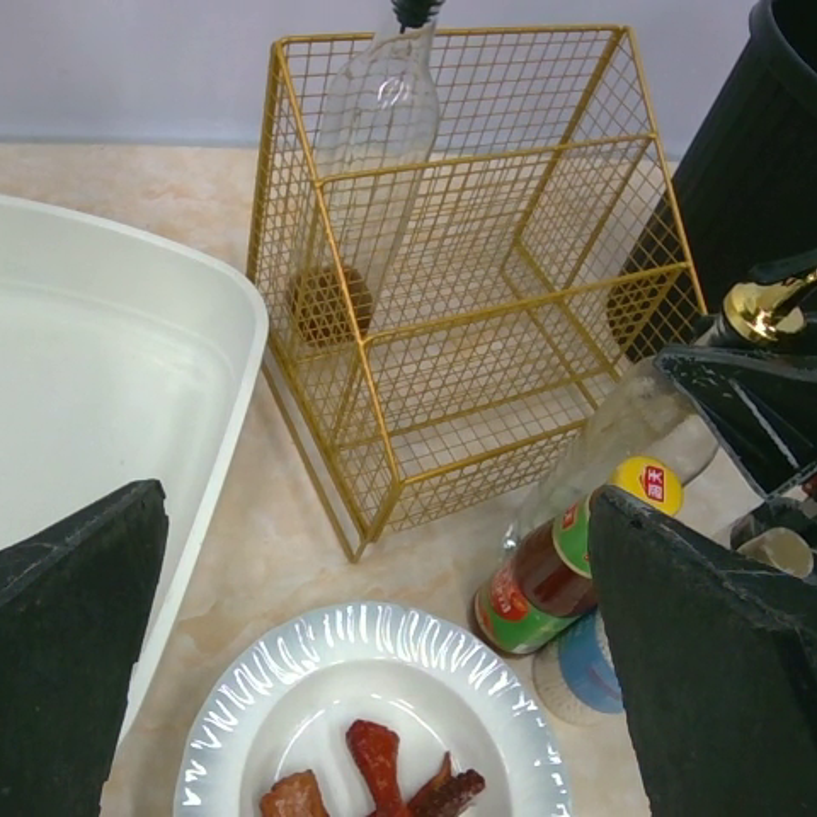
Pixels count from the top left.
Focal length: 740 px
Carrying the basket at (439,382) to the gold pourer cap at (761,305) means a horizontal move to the right in the frame.
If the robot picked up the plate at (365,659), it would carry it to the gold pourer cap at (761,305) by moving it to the right in the frame.
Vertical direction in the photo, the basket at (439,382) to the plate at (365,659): down.
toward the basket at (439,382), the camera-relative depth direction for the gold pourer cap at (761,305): farther
